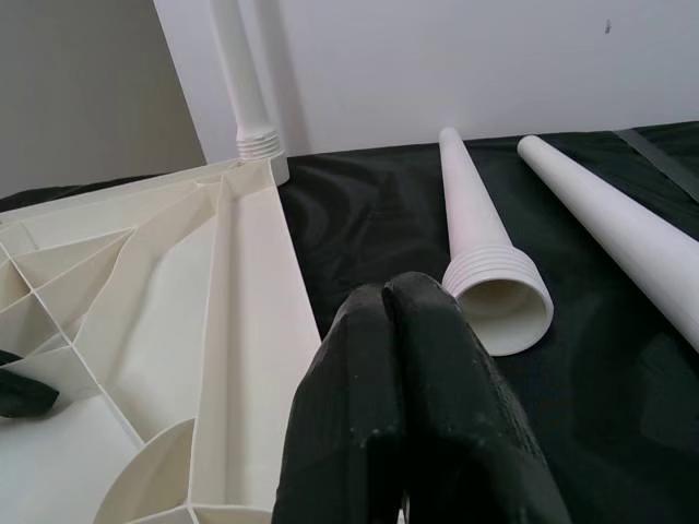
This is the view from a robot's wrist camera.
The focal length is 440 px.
1. camera to pixel (x=135, y=404) distance pls
[a] 405 mm
[b] 146 mm
[c] 243 mm
c
2. Looking at this photo, is pixel (x=364, y=312) farther from the camera than pixel (x=662, y=356)?
[a] Yes
[b] No
b
3. depth check: pixel (x=468, y=331) vs pixel (x=68, y=274), which is farther
[a] pixel (x=468, y=331)
[b] pixel (x=68, y=274)
b
4. How far from pixel (x=662, y=356) is pixel (x=157, y=246)?
[a] 169 mm
[b] 369 mm
b
5. I want to know how far pixel (x=157, y=246) is from the camera.
[a] 180 mm
[b] 84 mm
[c] 387 mm
[d] 39 mm
c
6. Is pixel (x=388, y=183) out past 1000 mm from the camera?
[a] Yes
[b] No
b
